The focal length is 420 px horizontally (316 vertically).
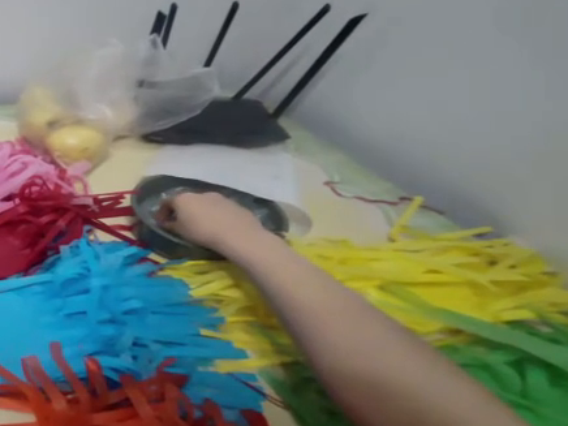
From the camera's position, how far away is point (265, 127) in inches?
33.27

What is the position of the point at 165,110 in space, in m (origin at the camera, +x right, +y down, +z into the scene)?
(-0.126, -0.200, 0.669)

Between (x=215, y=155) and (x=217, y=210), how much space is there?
248mm

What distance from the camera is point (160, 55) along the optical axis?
1.965 feet

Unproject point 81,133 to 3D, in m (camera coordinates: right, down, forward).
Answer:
(-0.209, -0.145, 0.555)

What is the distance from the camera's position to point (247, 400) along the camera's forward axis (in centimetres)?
44.3

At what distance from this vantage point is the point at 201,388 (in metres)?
0.420

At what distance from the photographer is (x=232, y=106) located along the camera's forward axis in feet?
2.775

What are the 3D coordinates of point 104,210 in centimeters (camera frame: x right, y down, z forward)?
(-17.8, -0.3, 55.8)

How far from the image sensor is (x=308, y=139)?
923mm

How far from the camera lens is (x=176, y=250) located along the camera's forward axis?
53.4 centimetres

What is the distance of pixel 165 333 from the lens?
17.41 inches

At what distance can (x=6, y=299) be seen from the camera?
0.374m
